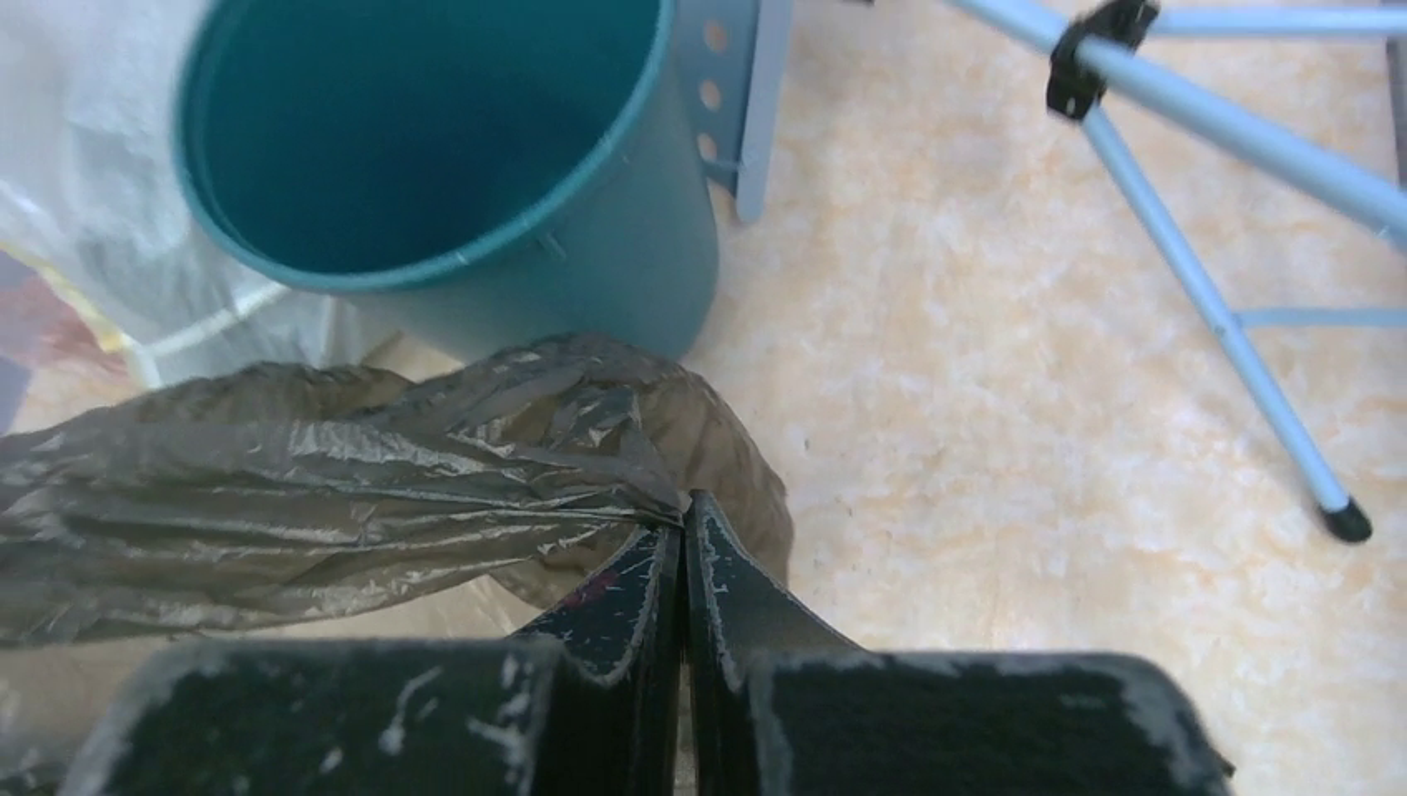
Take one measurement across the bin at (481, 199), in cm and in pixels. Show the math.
Physical span ≈ 24.8 cm
Opposite edges: (181, 180), (704, 180)
Span in the image = 704 - 181 = 523 px
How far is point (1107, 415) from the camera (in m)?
0.479
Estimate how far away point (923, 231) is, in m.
0.542
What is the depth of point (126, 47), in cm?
43.8
